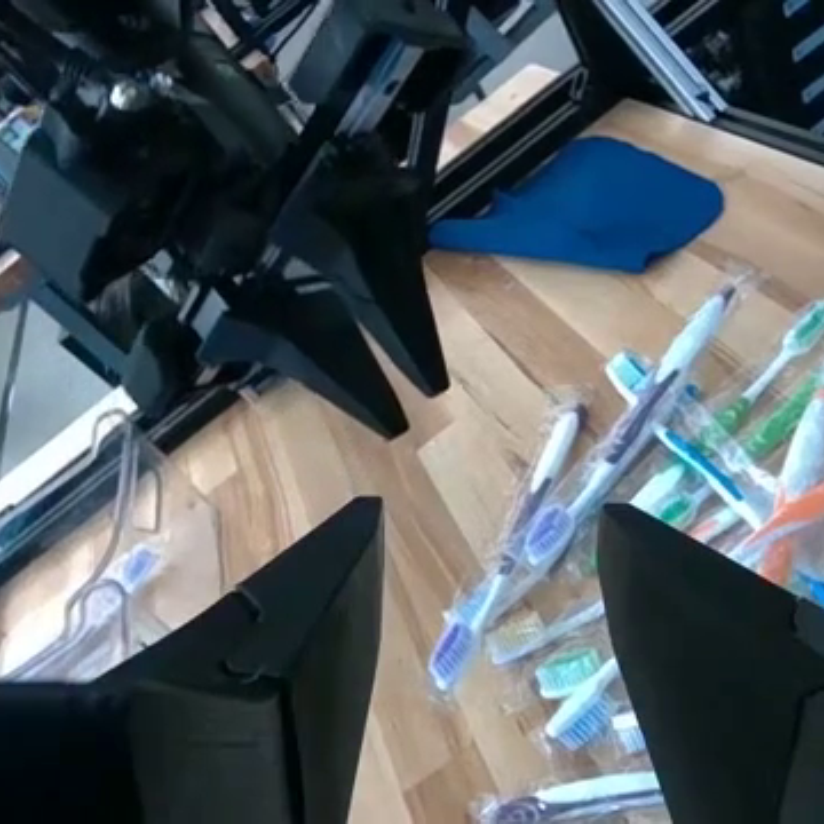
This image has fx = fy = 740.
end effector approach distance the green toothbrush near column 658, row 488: 24.6cm
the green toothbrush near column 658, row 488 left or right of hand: Right
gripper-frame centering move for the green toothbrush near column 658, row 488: Right by 10.5cm and down by 10.7cm
